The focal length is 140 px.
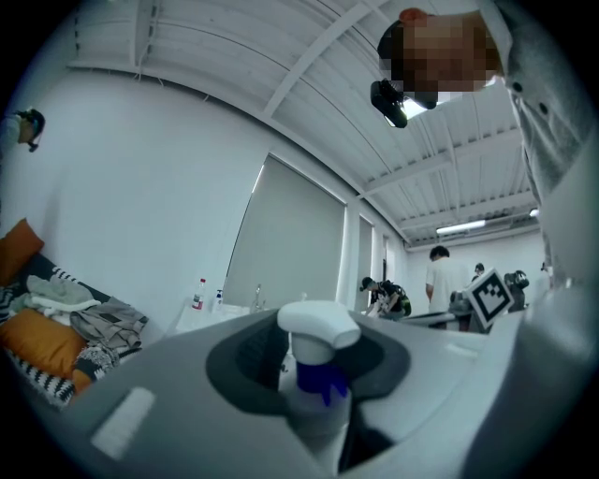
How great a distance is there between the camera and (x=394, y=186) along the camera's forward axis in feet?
7.087

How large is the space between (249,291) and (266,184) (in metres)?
1.150

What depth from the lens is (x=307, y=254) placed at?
5.653 ft

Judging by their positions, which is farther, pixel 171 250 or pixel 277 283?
pixel 277 283

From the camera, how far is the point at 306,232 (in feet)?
5.795

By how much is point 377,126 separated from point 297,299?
2.287 m

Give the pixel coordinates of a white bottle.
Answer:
(317, 349)

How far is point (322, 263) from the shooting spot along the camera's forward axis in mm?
1860

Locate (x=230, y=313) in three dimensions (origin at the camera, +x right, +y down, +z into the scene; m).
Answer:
(-0.509, 0.537, 0.885)

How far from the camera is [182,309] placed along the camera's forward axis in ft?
2.478

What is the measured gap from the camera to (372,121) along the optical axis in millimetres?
1267

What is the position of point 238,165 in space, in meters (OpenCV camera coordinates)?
(-0.593, -0.697, 1.170)

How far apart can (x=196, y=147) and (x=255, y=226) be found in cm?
93.7

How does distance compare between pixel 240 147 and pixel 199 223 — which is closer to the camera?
pixel 199 223

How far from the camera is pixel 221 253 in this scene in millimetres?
1001

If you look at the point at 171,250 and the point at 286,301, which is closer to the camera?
the point at 171,250

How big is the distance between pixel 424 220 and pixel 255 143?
366.2cm

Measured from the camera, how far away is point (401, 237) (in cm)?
365.1
